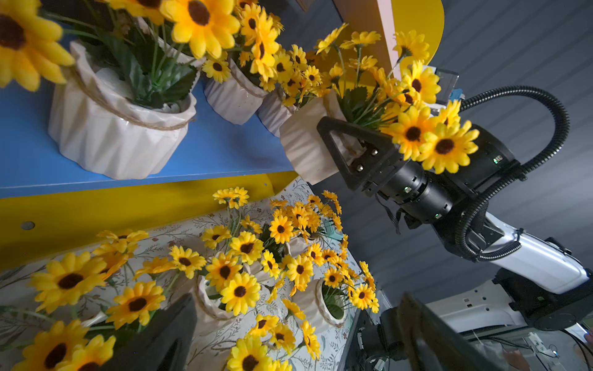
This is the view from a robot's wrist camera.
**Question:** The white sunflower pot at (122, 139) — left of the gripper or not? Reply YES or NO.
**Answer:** YES

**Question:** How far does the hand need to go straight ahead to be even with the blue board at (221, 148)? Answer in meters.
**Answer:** 0.249 m

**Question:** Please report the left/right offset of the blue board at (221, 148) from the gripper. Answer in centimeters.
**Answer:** 11.6 cm to the left

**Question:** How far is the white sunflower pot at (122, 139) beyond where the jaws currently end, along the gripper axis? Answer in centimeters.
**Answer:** 9.4 cm

